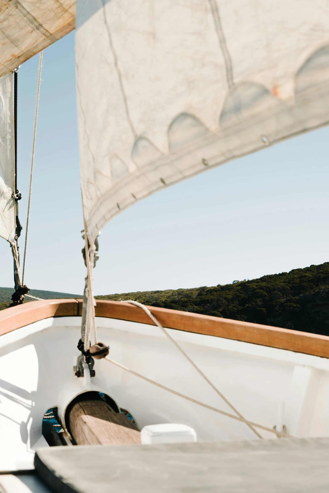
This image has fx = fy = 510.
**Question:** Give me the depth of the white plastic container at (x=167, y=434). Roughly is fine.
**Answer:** 1.4 metres or so.

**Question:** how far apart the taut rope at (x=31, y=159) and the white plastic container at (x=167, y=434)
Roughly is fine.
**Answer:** 3.2 metres or so.

